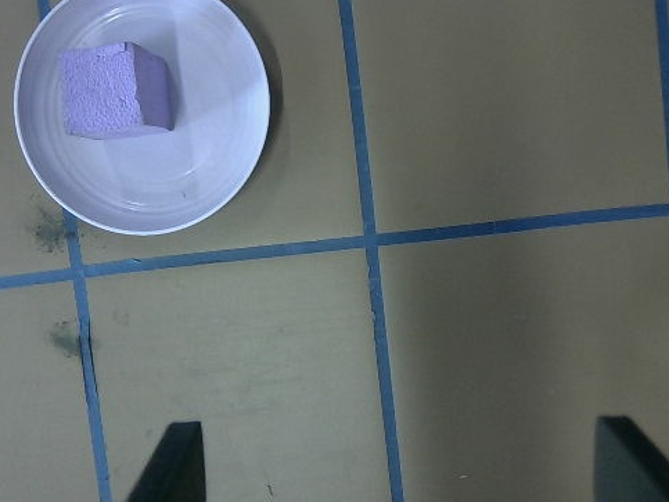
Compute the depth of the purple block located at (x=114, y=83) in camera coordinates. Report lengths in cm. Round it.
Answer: approximately 45cm
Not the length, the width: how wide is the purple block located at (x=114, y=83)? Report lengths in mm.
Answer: approximately 77mm
